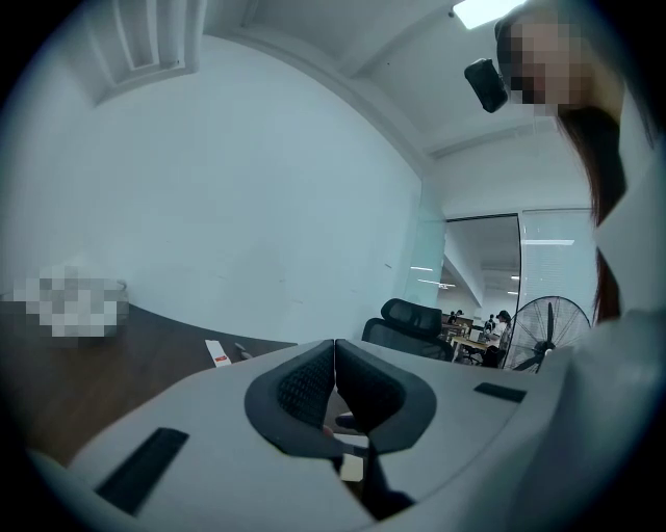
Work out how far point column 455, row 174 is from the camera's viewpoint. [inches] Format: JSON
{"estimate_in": 80.5}
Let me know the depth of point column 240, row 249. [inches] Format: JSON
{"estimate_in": 27.3}
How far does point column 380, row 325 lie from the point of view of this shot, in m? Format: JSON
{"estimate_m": 1.001}
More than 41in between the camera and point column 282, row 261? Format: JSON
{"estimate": false}
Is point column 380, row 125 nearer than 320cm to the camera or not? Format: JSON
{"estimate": true}
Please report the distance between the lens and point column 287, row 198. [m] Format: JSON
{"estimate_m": 0.814}
